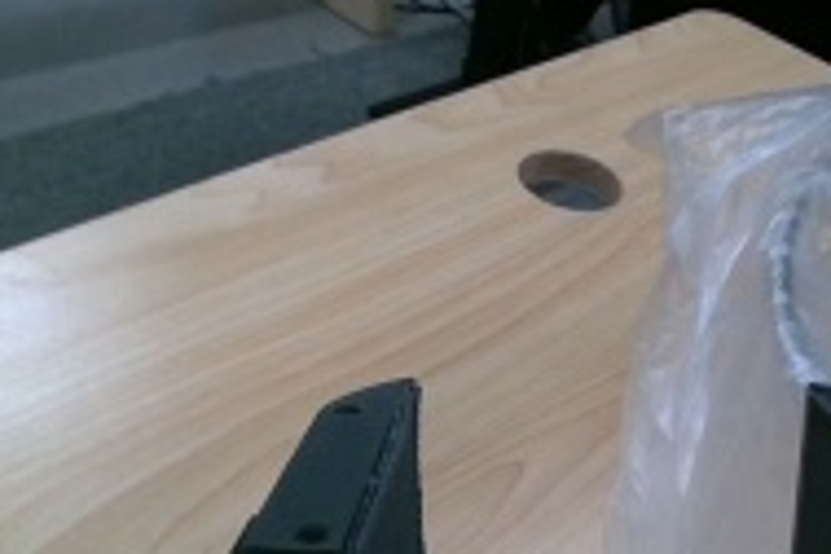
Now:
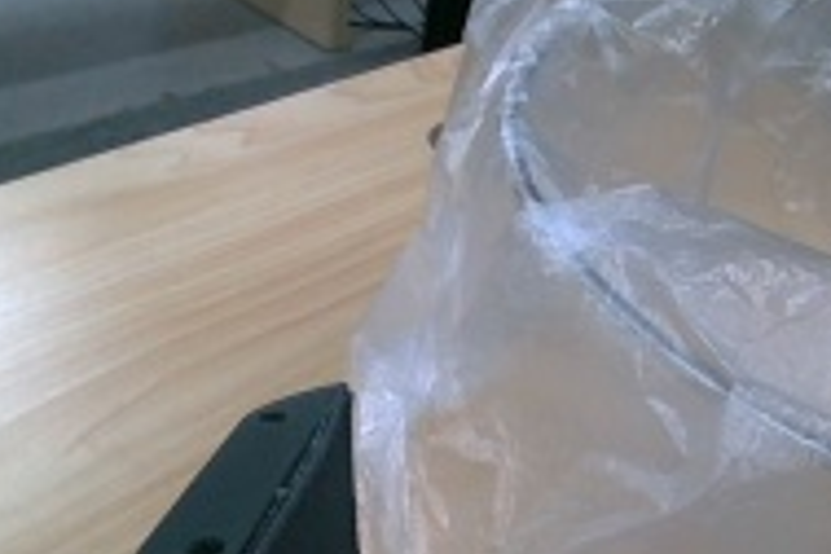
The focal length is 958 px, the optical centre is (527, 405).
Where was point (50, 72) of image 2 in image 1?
[93, 54]
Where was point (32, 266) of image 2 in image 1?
[108, 325]
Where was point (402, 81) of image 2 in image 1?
[487, 105]
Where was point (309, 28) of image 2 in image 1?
[354, 12]
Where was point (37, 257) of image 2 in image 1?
[112, 314]
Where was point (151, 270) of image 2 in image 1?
[233, 330]
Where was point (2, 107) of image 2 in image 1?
[45, 90]
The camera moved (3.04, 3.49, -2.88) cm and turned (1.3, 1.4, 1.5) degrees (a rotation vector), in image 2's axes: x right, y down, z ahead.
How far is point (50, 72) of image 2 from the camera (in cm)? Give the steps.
In image 1: (93, 54)
Lens distortion: small
Corrected for the turn = (93, 54) rotated by (-1.3, -1.4, -1.5) degrees = (59, 86)
Disparity in y = 86 - 72 = 14 px
Pixels from centre = 86 - 405 = -319 px
Depth = (focal length * move down - pixels from centre * move ahead) / disparity = (958 * 3.49 - (-319) * (-2.88)) / 14 = (3343.42 - 918.72) / 14 = 2424.7 / 14 = 173.2 cm
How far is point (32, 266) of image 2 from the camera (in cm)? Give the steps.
In image 1: (108, 325)
Lens distortion: small
Corrected for the turn = (108, 325) rotated by (-1.3, -1.4, -1.5) degrees = (79, 357)
Disparity in y = 357 - 266 = 91 px
Pixels from centre = 357 - 405 = -48 px
Depth = (focal length * move down - pixels from centre * move ahead) / disparity = (958 * 3.49 - (-48) * (-2.88)) / 91 = (3343.42 - 138.24) / 91 = 3205.18 / 91 = 35.2 cm
